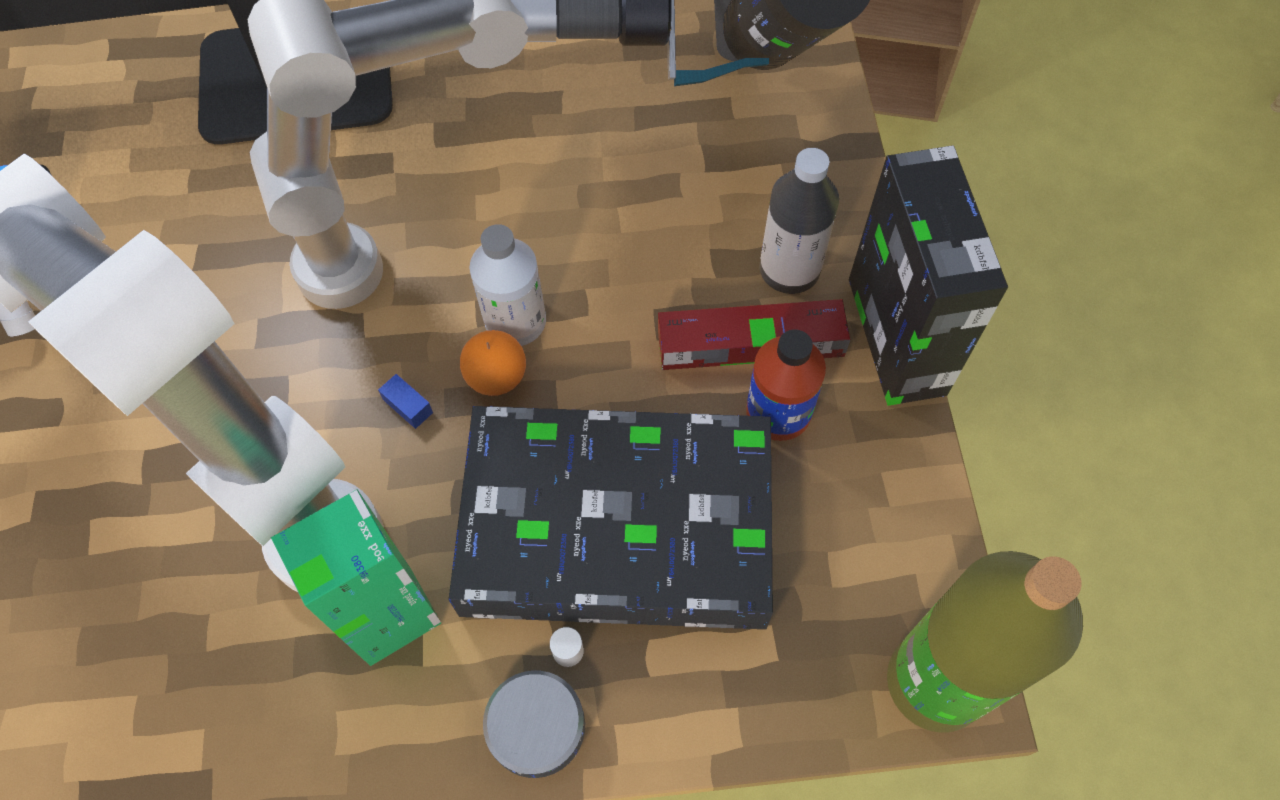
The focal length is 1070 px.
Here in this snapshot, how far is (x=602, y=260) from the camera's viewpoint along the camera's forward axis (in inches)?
45.04

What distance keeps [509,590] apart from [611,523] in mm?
106

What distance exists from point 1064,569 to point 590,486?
0.430 m

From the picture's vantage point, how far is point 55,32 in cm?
129.5

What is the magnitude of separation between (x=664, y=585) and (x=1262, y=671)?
146.1cm

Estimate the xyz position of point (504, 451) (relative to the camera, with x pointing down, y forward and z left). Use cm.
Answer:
(4.7, 98.3, 12.4)

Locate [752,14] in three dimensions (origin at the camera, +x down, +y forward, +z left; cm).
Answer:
(-35.5, 98.9, -10.4)

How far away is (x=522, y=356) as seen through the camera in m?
1.047

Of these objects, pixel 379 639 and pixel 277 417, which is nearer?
pixel 277 417

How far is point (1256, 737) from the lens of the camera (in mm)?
1826

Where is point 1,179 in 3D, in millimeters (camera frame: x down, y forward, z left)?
(-160, 777, 463)

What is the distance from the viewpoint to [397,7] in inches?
36.35

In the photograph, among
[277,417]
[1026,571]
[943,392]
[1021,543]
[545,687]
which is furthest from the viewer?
[1021,543]

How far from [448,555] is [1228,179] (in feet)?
6.819

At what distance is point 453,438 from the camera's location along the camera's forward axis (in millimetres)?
1054

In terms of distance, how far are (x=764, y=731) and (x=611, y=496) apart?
24.3 cm

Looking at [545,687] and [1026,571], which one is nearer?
[1026,571]

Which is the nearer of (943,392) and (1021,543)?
(943,392)

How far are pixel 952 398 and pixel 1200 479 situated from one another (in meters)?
0.479

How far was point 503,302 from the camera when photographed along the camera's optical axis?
1.020 meters

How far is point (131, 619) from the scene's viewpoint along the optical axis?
978 mm

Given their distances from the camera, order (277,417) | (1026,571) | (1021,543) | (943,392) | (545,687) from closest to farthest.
1. (1026,571)
2. (277,417)
3. (545,687)
4. (943,392)
5. (1021,543)

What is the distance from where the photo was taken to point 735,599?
36.25 inches
